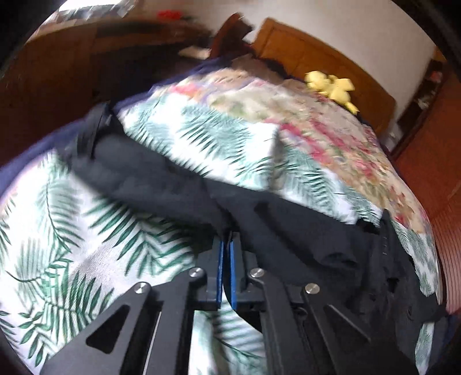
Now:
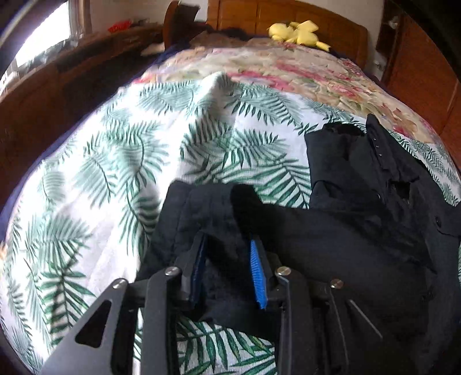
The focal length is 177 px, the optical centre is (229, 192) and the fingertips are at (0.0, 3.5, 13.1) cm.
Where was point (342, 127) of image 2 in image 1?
[366, 225]
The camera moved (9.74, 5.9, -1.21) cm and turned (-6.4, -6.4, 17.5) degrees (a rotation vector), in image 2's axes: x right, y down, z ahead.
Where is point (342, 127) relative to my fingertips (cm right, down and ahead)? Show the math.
Same point in image 1: (366, 225)
Lens distortion: too large to triangulate
Depth by eye ≈ 22.2 cm
Right of the camera ≈ 17.6 cm
Down from the camera ≈ -10.0 cm
Offset = (right, down, depth) - fingertips = (17.6, -10.0, 22.2) - (0.0, 3.5, 13.1) = (17.6, -13.5, 9.1) cm
If I closed now, would that point be between the fingertips? no
